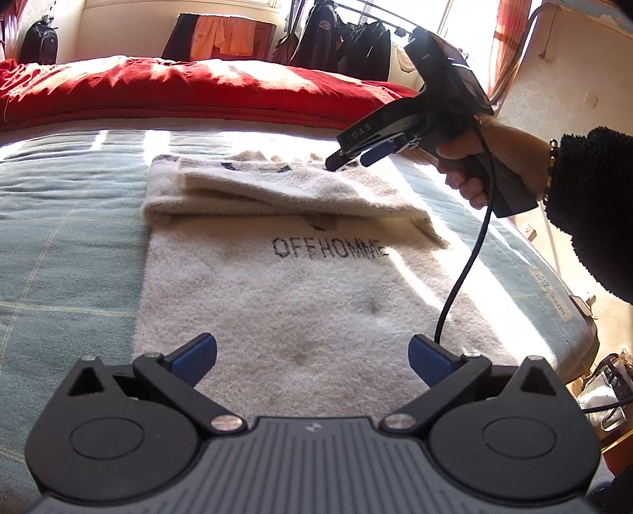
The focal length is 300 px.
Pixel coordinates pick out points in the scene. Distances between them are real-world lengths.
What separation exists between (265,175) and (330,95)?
1.764ft

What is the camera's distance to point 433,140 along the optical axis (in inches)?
9.28

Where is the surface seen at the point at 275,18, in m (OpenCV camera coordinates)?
(-0.297, -1.960, 1.688)

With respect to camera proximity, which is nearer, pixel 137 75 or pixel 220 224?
pixel 220 224

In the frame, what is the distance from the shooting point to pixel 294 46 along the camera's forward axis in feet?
5.070

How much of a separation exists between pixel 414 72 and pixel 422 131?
2711 millimetres

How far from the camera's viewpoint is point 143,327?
0.680 ft

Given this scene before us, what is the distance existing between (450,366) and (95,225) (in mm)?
384

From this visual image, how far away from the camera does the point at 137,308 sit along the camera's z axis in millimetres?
232

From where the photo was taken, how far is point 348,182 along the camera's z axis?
1.462 feet

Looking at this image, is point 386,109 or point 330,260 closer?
point 386,109

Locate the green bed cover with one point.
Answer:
(59,236)

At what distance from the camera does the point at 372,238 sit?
402 millimetres

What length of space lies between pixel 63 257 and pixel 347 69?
7.903 feet

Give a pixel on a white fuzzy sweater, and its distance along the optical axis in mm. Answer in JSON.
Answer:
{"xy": [277, 284], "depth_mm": 292}

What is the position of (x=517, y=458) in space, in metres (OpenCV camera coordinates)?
(0.042, 0.039, 0.040)

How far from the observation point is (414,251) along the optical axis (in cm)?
40.6

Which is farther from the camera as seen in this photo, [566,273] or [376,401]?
[566,273]

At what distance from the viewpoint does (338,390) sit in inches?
8.76
